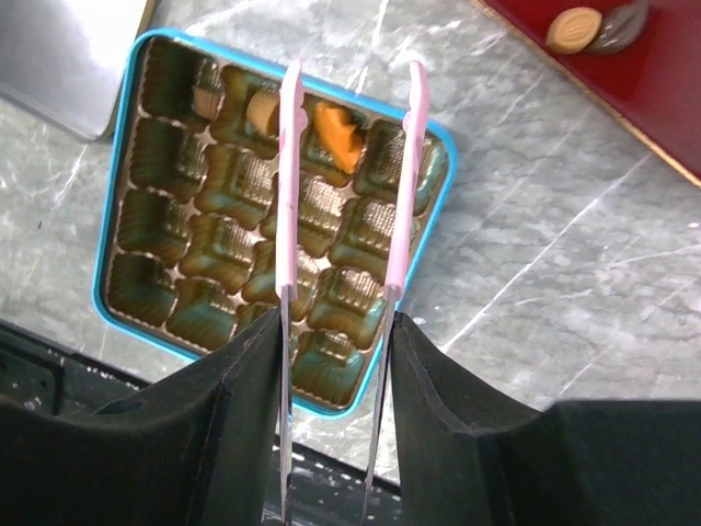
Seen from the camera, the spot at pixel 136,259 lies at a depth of 32.0 cm.
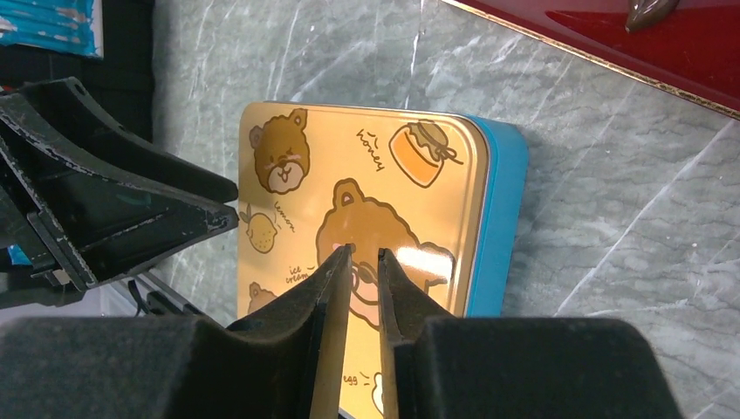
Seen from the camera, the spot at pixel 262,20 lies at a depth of 34.1 cm.
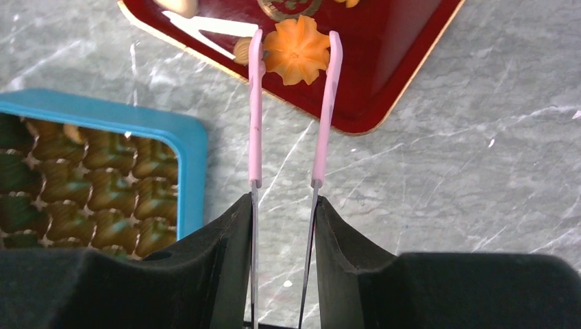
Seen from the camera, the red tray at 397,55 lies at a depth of 25.1 cm.
